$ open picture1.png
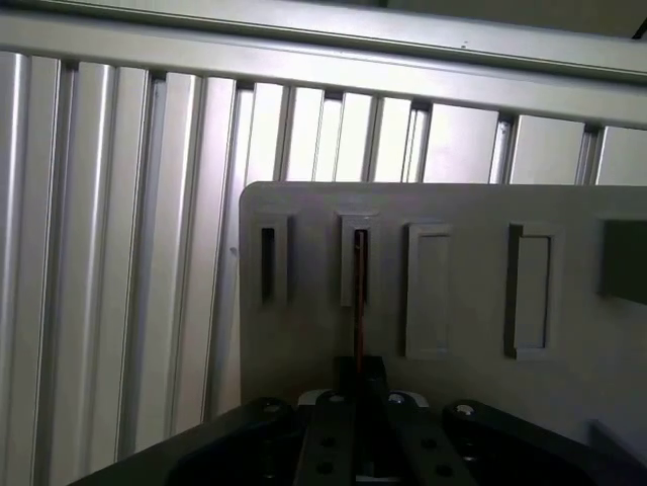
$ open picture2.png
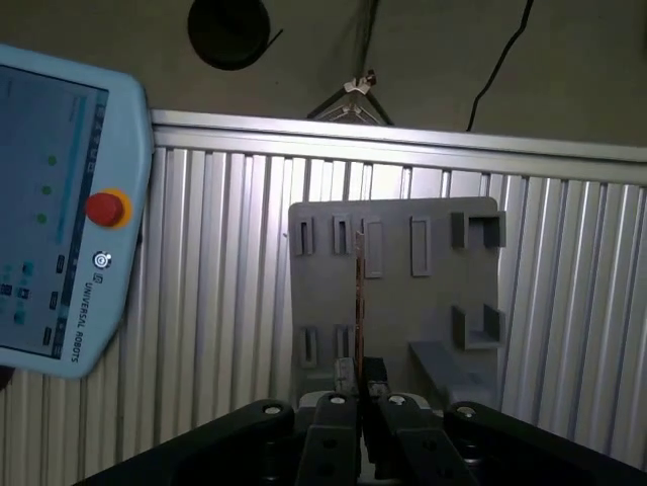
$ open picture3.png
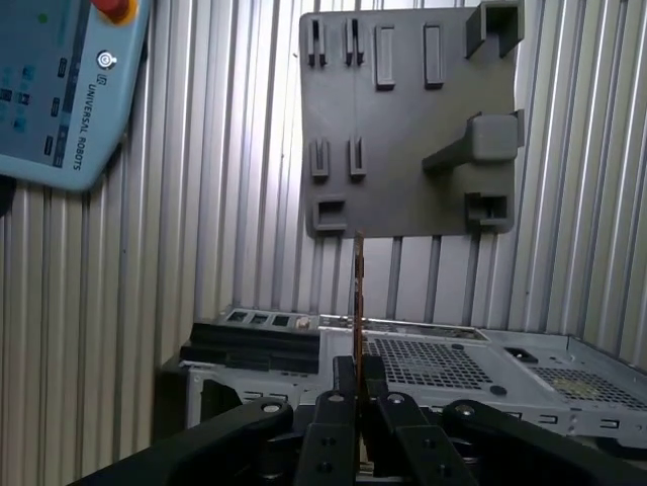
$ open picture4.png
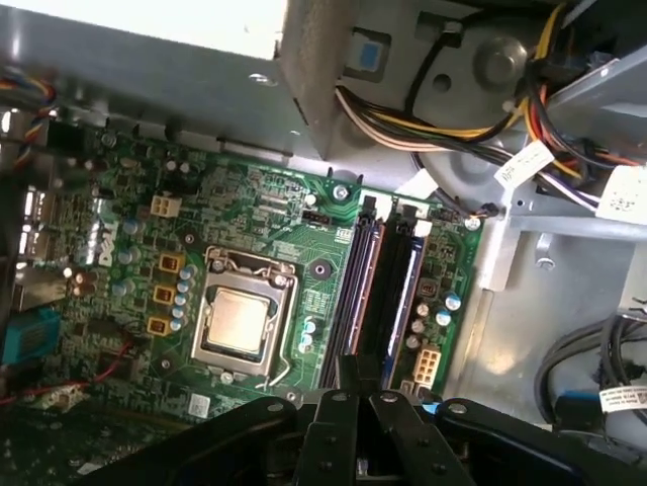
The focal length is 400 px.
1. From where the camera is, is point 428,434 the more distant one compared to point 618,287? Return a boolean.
False
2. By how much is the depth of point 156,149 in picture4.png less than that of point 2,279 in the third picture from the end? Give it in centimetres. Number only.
16.0
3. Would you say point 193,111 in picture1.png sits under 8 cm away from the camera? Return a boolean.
False
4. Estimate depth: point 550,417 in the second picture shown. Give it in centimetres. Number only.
41.6
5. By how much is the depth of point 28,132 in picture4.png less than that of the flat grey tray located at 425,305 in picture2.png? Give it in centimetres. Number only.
21.2
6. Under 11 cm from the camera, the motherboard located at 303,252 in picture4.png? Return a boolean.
False
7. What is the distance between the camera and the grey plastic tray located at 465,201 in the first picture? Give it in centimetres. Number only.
17.3
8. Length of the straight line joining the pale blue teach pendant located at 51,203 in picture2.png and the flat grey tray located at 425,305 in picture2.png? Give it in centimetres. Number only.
37.2
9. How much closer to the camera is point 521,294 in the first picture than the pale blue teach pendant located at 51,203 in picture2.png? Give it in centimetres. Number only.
19.9
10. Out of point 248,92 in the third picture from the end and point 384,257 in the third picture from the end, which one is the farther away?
point 248,92 in the third picture from the end
